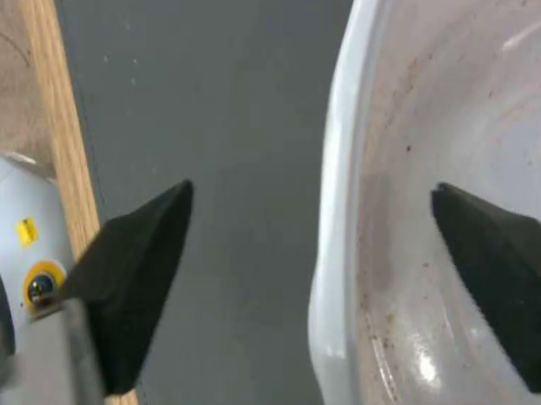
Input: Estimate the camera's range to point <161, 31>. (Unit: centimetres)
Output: 16.8 centimetres
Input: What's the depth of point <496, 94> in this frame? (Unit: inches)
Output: 6.1 inches
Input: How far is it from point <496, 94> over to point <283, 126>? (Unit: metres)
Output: 0.099 metres
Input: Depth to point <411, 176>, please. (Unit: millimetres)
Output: 156 millimetres
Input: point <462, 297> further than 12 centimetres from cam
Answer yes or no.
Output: Yes
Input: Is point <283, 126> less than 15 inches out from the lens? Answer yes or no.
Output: Yes
